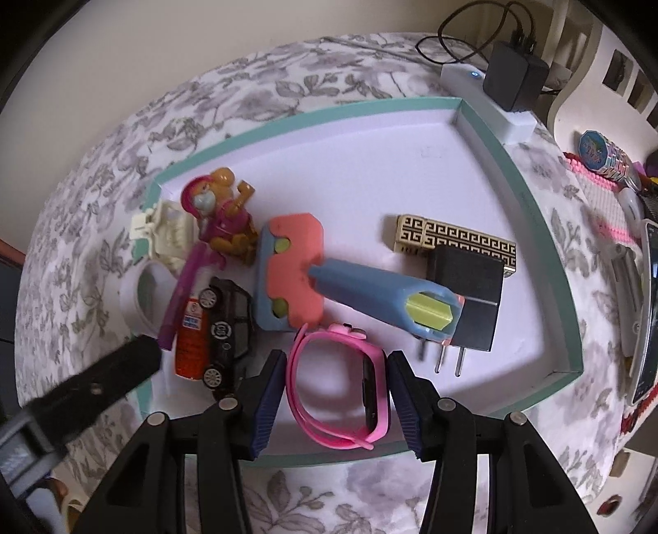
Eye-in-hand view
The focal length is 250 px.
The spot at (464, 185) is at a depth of 0.159 metres.
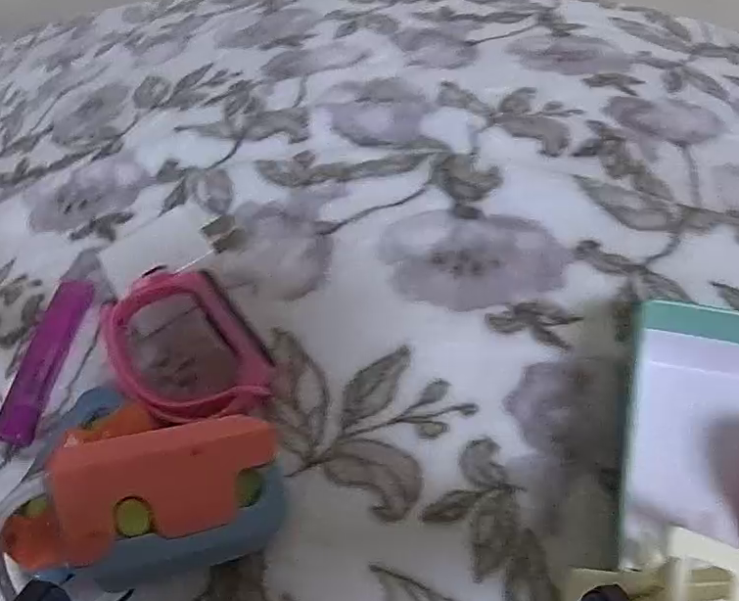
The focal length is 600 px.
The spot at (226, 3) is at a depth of 0.454 metres.
